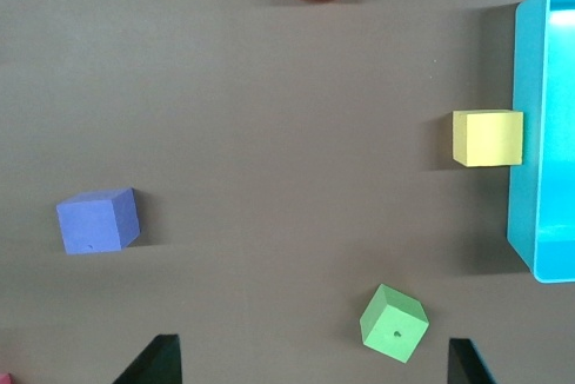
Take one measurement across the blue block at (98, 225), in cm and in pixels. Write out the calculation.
True span ≈ 7.0 cm
Edges: (93, 192), (103, 251)
Span in pixels = √((103 − 93)² + (251 − 192)²) = 60 px
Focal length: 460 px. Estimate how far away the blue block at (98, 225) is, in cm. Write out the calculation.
Depth = focal length × true span / span in pixels = 460 × 7.0 / 60 = 53.7 cm
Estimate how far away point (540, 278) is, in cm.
50.1
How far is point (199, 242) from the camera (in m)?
0.576
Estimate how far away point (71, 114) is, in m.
0.537
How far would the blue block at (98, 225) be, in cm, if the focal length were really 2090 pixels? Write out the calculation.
Depth = focal length × true span / span in pixels = 2090 × 7.0 / 60 = 243.8 cm
